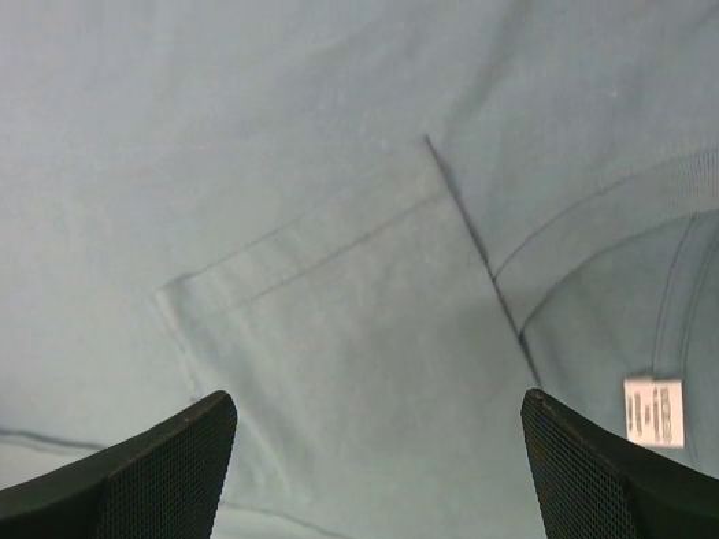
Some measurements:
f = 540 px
Query: quick check: the cloth at (206, 197) left or right of the tool tip
Options: left | right
Result: left
Query: gripper pushed 28 centimetres where it points... still short of the cloth at (206, 197)?
Options: No | Yes
Result: No
